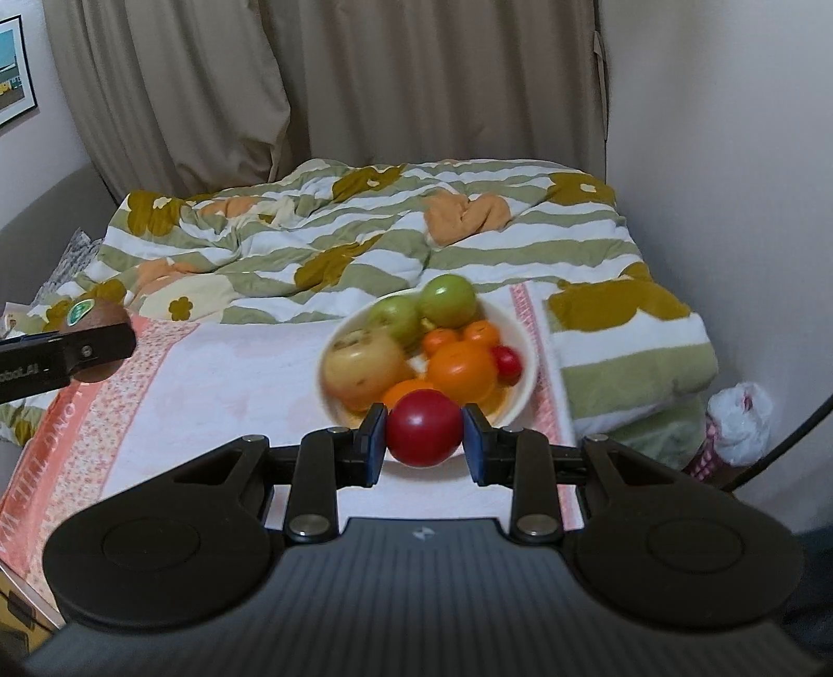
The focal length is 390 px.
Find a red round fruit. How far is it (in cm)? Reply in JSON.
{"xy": [423, 433], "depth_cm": 12.7}
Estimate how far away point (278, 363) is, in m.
0.408
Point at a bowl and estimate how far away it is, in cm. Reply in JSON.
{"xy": [516, 337], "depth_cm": 35.8}
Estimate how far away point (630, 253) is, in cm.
72.9
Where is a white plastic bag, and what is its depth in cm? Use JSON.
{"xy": [742, 410], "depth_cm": 52.4}
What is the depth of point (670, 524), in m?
0.050
